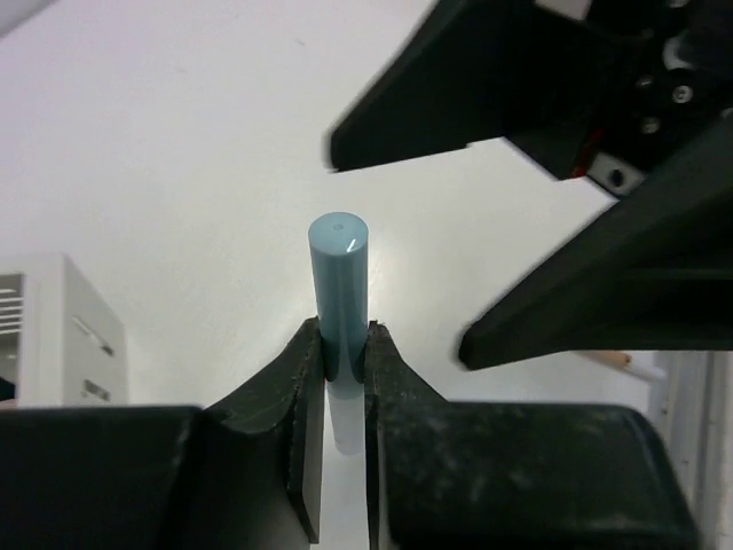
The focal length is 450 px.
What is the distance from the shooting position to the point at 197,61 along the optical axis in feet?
1.496

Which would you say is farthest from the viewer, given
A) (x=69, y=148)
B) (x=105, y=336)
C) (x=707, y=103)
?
(x=69, y=148)

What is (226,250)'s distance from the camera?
0.382 m

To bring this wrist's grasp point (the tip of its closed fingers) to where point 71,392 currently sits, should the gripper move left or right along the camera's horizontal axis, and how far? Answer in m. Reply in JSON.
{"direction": "left", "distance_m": 0.137}

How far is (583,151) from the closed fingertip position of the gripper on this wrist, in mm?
102

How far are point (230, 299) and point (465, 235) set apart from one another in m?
0.231

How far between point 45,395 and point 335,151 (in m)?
0.172

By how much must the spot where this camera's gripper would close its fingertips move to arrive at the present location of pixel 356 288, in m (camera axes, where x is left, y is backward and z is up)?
(-0.003, 0.043, 0.016)

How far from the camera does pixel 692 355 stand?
454 millimetres

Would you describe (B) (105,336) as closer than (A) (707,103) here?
No

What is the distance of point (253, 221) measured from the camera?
399mm

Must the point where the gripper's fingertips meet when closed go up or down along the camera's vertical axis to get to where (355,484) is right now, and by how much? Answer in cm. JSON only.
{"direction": "down", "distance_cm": 13.6}

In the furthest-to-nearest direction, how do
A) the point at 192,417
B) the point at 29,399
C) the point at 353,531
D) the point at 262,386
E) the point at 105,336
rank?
the point at 353,531 → the point at 105,336 → the point at 29,399 → the point at 262,386 → the point at 192,417

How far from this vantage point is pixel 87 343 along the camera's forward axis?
0.810ft

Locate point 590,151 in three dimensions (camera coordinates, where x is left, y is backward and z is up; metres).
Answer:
(-0.077, -0.156, 0.043)

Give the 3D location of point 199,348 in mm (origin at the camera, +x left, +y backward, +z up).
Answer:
(132, -346, -57)

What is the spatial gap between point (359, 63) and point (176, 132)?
0.220 metres

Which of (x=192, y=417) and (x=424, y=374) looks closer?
(x=192, y=417)

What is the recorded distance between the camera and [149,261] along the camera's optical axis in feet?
1.192

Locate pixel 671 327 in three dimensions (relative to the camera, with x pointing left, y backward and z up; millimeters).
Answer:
(-77, -114, -13)

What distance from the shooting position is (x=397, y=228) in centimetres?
43.2

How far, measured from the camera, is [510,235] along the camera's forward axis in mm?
460

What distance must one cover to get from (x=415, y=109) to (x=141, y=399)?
28.6 cm

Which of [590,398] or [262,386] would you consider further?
[590,398]

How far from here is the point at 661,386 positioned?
42.9 centimetres

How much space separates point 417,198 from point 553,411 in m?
0.428

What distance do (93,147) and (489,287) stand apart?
38.0cm
